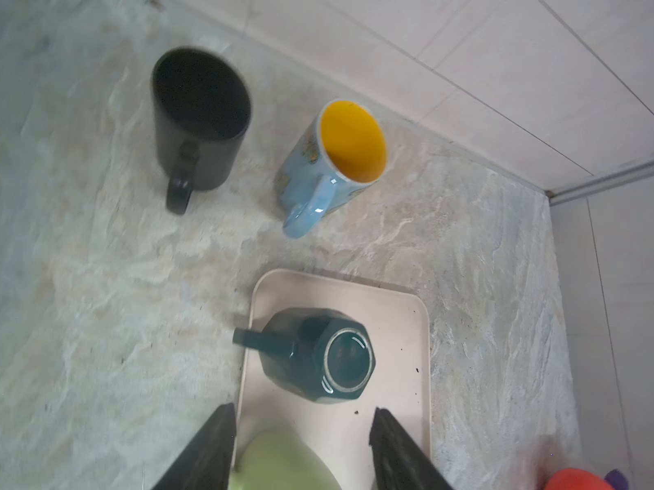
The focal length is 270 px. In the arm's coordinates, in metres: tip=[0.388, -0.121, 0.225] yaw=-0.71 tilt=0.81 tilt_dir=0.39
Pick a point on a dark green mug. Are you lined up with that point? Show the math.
Dark green mug: at (318, 356)
Going straight down, the gripper lands at: (209, 362)
Offset right in the picture: about 0.065 m
Offset up in the picture: about 0.010 m
Picture right, in the arm's axes = (cos(yaw), sin(yaw)) = (cos(-0.71), sin(-0.71)) = (0.758, -0.652)
Picture up, in the arm's axes = (-sin(yaw), cos(yaw)) = (0.652, 0.758)
Move = offset right * picture right + offset up * picture up = 0.065 * (0.758, -0.652) + 0.010 * (0.652, 0.758) = (0.056, -0.035) m
Target = tip + move = (0.388, -0.121) + (0.056, -0.035) = (0.444, -0.156) m
Length of the move = sqrt(0.056^2 + (-0.035)^2) = 0.066 m
Lined up (within 0.02 m)? 0.066 >= 0.02, so no
